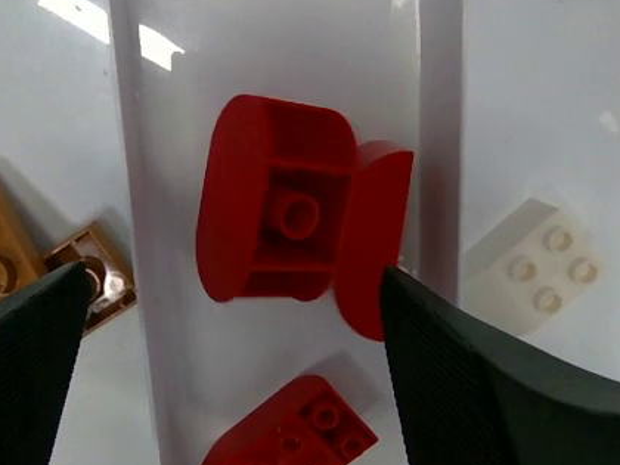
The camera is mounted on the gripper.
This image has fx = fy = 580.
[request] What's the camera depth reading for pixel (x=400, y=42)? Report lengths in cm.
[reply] 19.7
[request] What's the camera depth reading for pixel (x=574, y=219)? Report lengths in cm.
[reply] 21.5
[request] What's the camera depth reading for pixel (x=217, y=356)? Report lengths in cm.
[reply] 21.8
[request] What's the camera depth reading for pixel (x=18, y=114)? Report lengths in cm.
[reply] 18.5
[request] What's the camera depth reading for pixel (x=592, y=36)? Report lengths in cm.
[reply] 20.3
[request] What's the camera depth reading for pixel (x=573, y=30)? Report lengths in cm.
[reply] 20.2
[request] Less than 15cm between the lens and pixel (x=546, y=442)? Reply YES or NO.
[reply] YES
